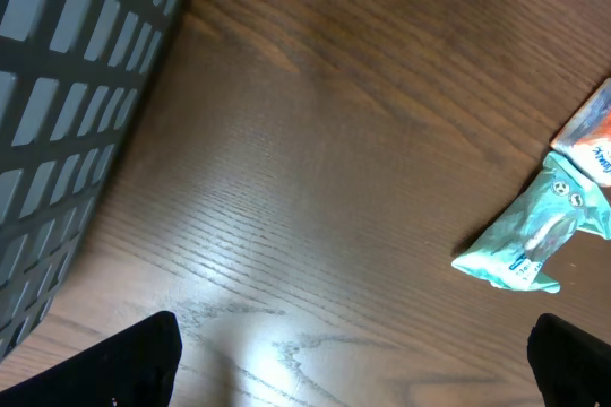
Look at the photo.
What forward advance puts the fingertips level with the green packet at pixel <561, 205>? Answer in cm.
18.4 centimeters.
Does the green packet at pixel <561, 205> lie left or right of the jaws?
Right.
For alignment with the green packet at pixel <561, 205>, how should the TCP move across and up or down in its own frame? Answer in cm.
Right: 16.2 centimeters; down: 5.3 centimeters.
